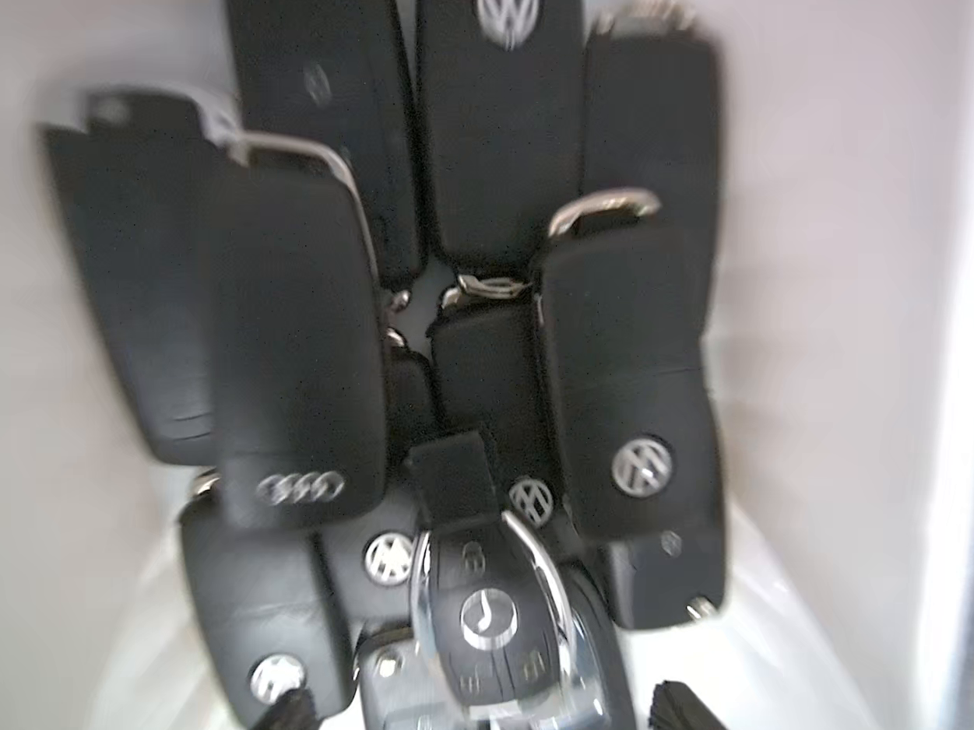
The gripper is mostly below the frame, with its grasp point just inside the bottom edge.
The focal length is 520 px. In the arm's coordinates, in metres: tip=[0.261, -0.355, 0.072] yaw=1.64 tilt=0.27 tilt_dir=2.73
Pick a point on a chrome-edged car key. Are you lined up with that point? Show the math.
Chrome-edged car key: at (488, 619)
Spot straight below the gripper: (466, 621)
Offset right in the image ~ 0.005 m
Offset up in the image ~ 0.000 m
Image right, in the arm's axes = (cos(yaw), sin(yaw)) = (cos(1.64), sin(1.64)) = (-0.069, 0.998)
Image up, in the arm's axes = (-sin(yaw), cos(yaw)) = (-0.998, -0.069)
Move = offset right * image right + offset up * image up = 0.005 * (-0.069, 0.998) + 0.000 * (-0.998, -0.069) = (0.000, 0.005) m
Target = tip + move = (0.261, -0.355) + (0.000, 0.005) = (0.261, -0.350) m
Length of the move = sqrt(0.000**2 + 0.005**2) = 0.005 m
Lined up (within 0.02 m)? 0.005 < 0.02, so yes
